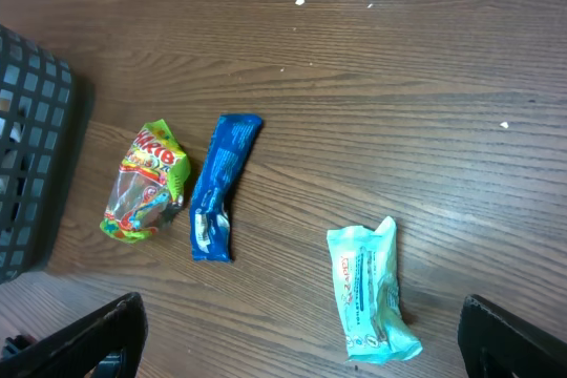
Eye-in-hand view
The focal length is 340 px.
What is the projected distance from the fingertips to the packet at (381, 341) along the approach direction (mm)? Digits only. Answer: 131
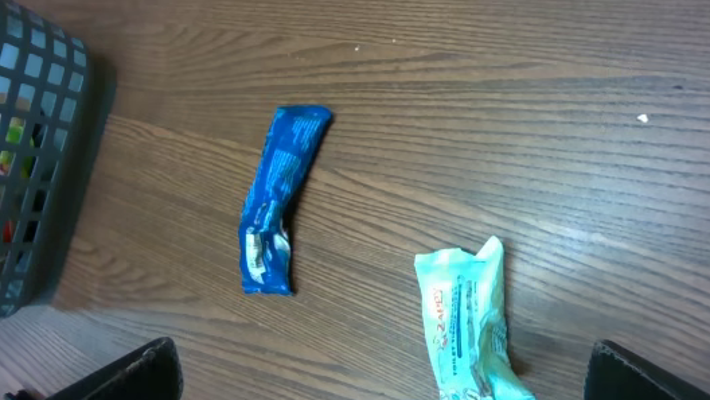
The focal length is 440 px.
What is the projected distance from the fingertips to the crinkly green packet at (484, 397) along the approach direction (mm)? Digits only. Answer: 135
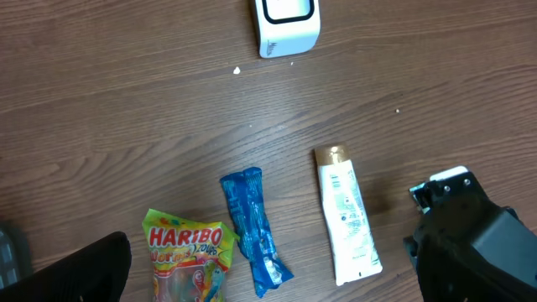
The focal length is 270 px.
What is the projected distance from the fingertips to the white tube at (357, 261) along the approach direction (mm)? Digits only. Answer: 227
